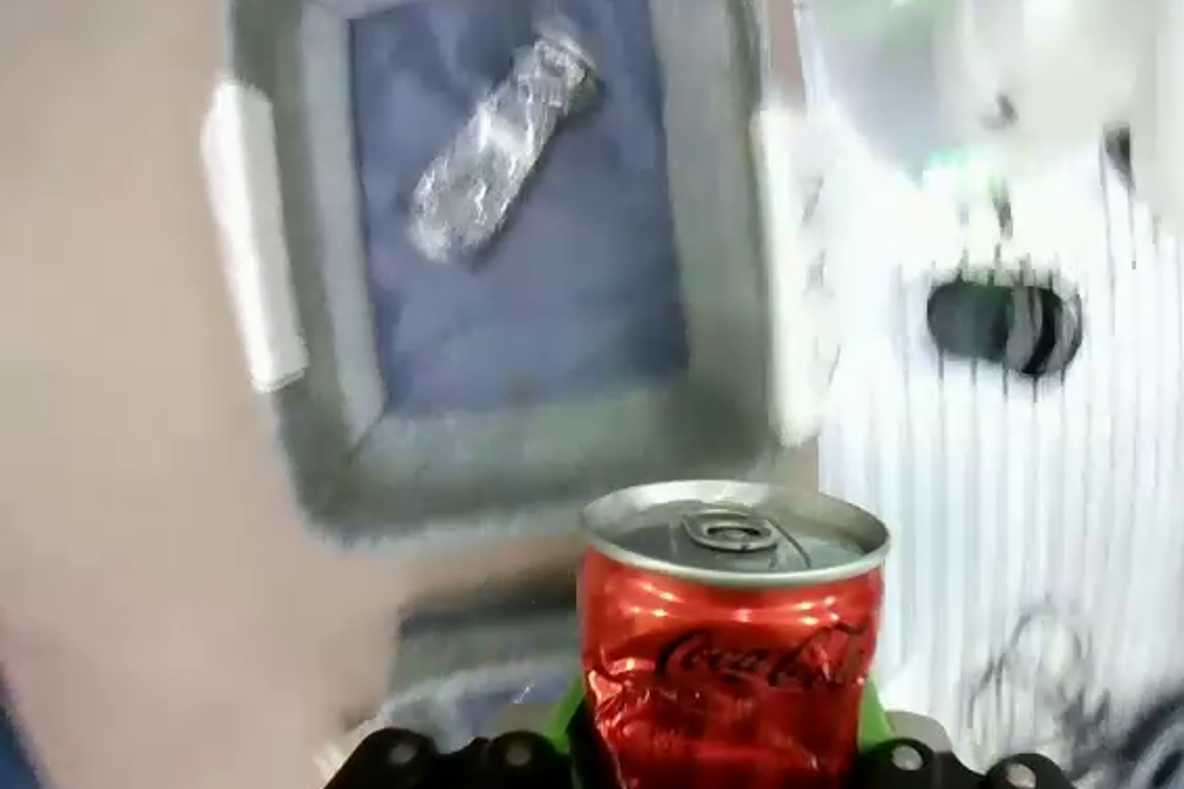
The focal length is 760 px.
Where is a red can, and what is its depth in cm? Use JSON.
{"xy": [731, 595], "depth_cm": 10.5}
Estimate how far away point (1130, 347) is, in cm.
58.8
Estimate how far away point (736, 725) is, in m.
0.109
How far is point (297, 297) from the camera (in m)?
0.312
